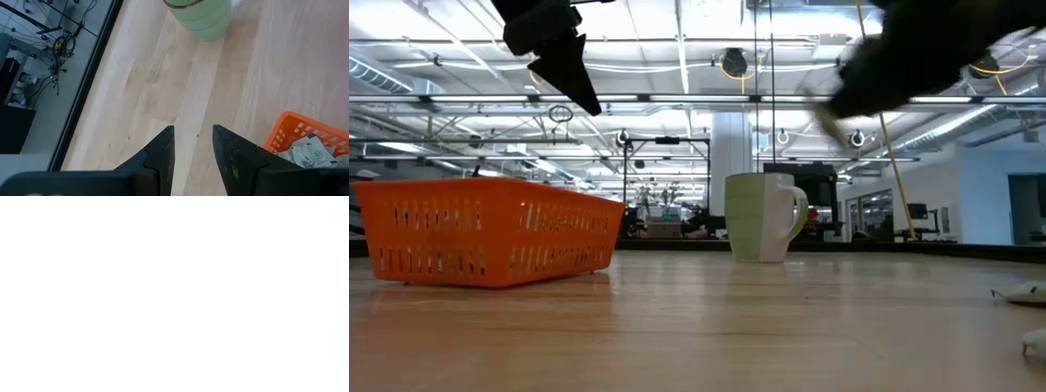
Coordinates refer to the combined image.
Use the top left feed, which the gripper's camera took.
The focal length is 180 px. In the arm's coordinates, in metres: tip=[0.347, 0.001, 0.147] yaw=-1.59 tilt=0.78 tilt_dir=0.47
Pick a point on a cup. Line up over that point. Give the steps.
Cup: at (199, 17)
Spot straight below the gripper: (230, 145)
Gap right in the image: about -0.013 m
Gap up in the image: about 0.161 m
Image right, in the arm's axes = (cos(yaw), sin(yaw)) = (cos(-1.59), sin(-1.59)) = (-0.019, -1.000)
Image up, in the arm's axes = (-sin(yaw), cos(yaw)) = (1.000, -0.019)
Move = gap right * image right + gap up * image up = -0.013 * (-0.019, -1.000) + 0.161 * (1.000, -0.019) = (0.161, 0.010) m
Goal = tip + move = (0.347, 0.001) + (0.161, 0.010) = (0.508, 0.011) m
Distance to move = sqrt(0.161^2 + 0.010^2) = 0.161 m
Lined up before moving (within 0.02 m)? 0.161 >= 0.02, so no
